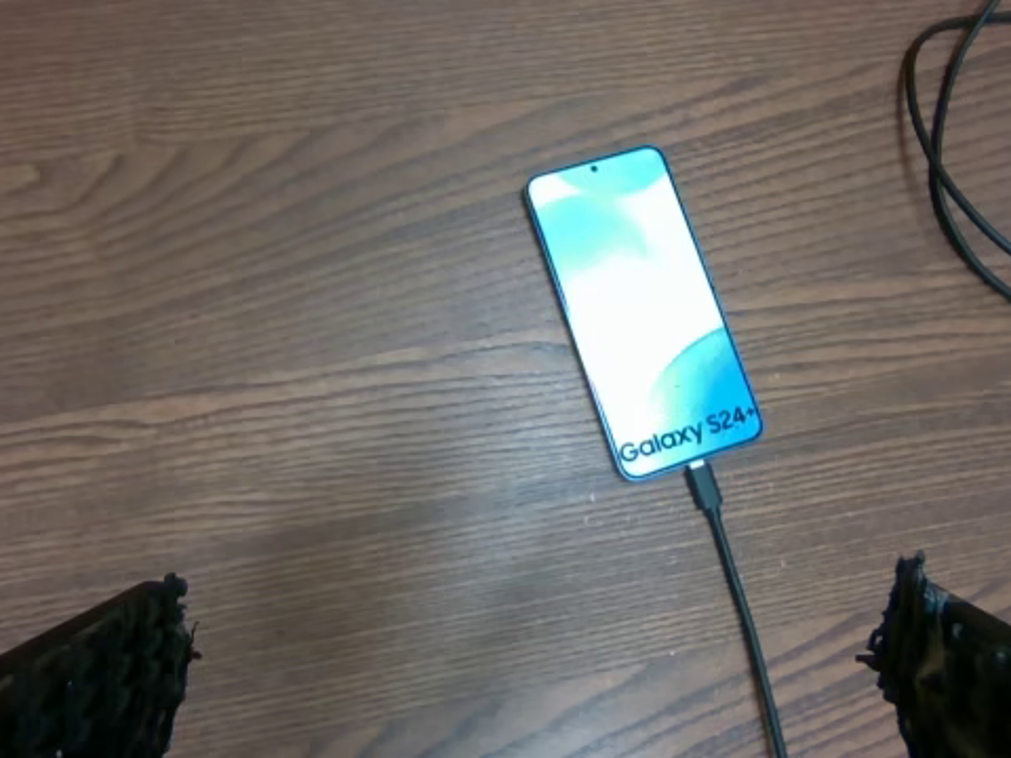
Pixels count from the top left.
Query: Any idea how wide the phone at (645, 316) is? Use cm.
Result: 7.4 centimeters
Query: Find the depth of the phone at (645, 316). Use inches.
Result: 13.1 inches
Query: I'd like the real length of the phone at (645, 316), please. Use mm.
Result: 156 millimeters
